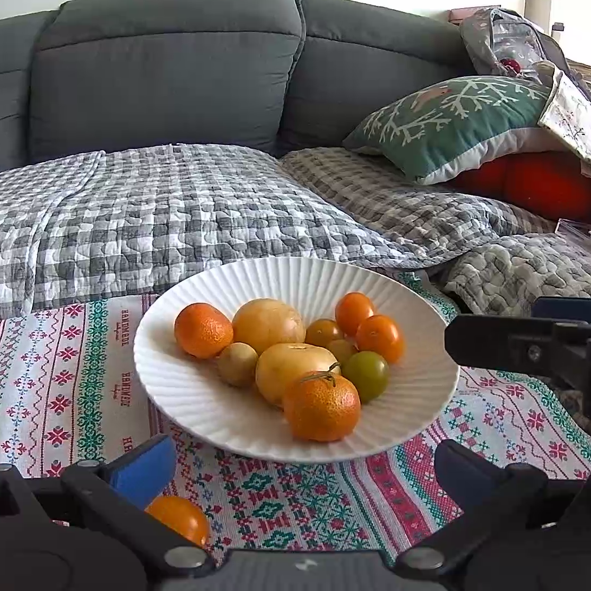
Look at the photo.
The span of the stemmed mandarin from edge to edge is 3.8 cm.
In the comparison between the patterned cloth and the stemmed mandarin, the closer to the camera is the stemmed mandarin.
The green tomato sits 23.4 cm from the camera.
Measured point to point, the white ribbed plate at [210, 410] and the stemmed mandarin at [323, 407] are 6.8 cm apart.
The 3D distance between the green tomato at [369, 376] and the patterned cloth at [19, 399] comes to 24.0 cm.
